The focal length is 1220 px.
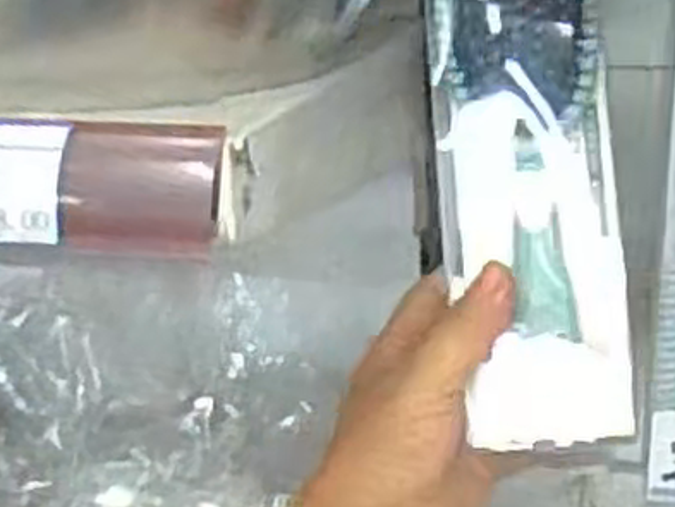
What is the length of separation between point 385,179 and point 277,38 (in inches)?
5.74

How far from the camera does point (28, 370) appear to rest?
59.9cm

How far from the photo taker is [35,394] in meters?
0.60

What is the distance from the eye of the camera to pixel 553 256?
1.678 feet

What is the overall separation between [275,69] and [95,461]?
9.34 inches

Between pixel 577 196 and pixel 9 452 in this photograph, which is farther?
pixel 9 452

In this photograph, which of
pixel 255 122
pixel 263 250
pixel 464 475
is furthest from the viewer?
pixel 263 250

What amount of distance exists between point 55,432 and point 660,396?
29.7 cm

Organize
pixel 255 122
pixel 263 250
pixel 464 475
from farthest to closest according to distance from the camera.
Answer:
pixel 263 250
pixel 464 475
pixel 255 122

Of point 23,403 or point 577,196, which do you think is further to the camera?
point 23,403

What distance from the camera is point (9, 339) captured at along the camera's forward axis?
59.7cm

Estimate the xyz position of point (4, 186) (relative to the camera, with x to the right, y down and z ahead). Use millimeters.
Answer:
(-97, -20, 369)

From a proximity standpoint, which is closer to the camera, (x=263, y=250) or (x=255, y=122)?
(x=255, y=122)

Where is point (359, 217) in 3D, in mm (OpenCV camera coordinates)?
(11, -17, 589)

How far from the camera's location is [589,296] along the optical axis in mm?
511

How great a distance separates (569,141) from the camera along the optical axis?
51.4cm

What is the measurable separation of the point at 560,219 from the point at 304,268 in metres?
0.13

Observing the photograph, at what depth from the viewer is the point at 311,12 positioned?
46.7 cm

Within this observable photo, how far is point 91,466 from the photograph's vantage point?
0.60 meters

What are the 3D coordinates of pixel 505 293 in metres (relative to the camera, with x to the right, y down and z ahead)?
(0.067, 0.016, 0.478)

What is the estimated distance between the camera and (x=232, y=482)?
603 millimetres

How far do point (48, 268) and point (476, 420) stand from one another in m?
0.23

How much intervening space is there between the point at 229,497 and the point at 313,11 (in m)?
0.26
